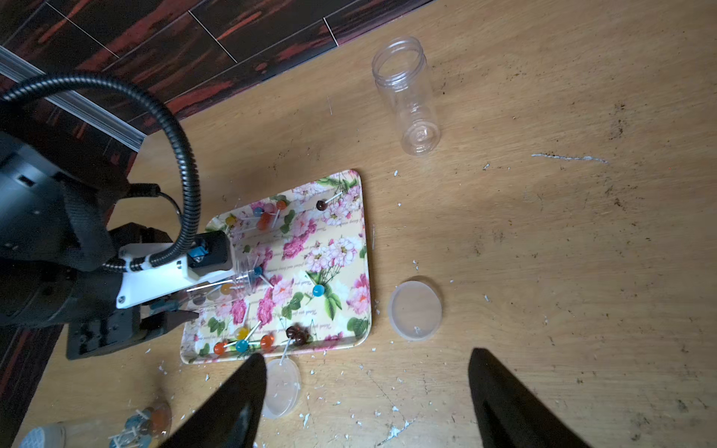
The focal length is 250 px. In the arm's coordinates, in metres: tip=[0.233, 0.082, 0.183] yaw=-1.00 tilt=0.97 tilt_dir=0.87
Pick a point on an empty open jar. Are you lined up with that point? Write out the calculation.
Empty open jar: pixel (407, 97)
Spot straight below the gripper: (436, 357)
Gap right in the image ≈ 0.011 m (measured parallel to the ground, though from here the point appears left of the landing spot)
Gap up in the image ≈ 0.221 m
Image right, in the arm's axes = (cos(yaw), sin(yaw)) = (cos(-1.00), sin(-1.00)) = (0.540, -0.841)
Image up, in the arm's axes = (-sin(yaw), cos(yaw)) = (0.841, 0.540)
Move = gap right × image right + gap up × image up = 0.011 × (0.540, -0.841) + 0.221 × (0.841, 0.540) = (0.192, 0.110) m
New position = tip + move = (0.233, 0.082) + (0.192, 0.110) = (0.425, 0.192) m
Length of the move = √(0.192² + 0.110²) = 0.221 m
Lined up (within 0.02 m)? 0.221 ≥ 0.02, so no
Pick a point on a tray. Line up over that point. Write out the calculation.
Tray: pixel (349, 216)
Spot straight below the gripper: (436, 357)
Gap right in the image ≈ -0.094 m
Gap up in the image ≈ 0.155 m
Image right, in the arm's axes = (cos(yaw), sin(yaw)) = (cos(-1.00), sin(-1.00)) = (0.540, -0.841)
Image up, in the arm's axes = (-sin(yaw), cos(yaw)) = (0.841, 0.540)
Move = gap right × image right + gap up × image up = -0.094 × (0.540, -0.841) + 0.155 × (0.841, 0.540) = (0.080, 0.163) m
New position = tip + move = (0.233, 0.082) + (0.080, 0.163) = (0.313, 0.245) m
Length of the move = √(0.080² + 0.163²) = 0.182 m
Lined up to begin with (within 0.02 m)? 0.182 ≥ 0.02, so no
